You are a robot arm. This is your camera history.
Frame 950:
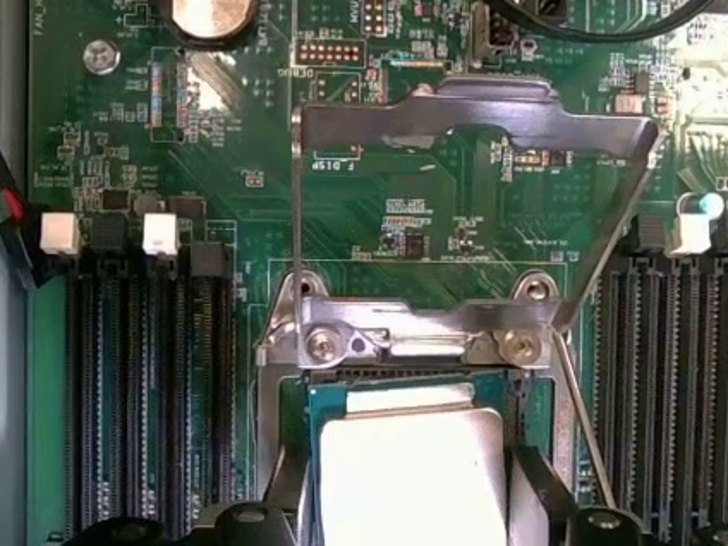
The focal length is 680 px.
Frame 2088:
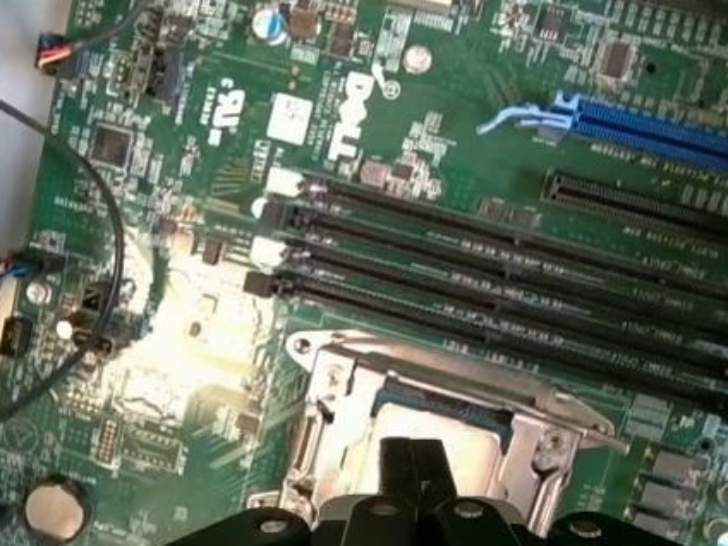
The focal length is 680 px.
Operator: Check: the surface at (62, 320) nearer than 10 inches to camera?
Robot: yes
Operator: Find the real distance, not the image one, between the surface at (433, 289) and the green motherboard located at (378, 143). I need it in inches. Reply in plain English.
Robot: roughly 1.8 inches
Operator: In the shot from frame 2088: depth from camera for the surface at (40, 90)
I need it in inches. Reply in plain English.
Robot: About 8.7 inches.
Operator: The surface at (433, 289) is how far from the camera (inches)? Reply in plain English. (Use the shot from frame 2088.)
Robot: I'd estimate 7.9 inches.
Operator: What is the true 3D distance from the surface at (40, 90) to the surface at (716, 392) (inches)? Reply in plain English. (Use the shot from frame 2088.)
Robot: Just about 9.2 inches.
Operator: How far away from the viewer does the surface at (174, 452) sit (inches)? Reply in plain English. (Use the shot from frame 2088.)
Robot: Close to 8.7 inches.
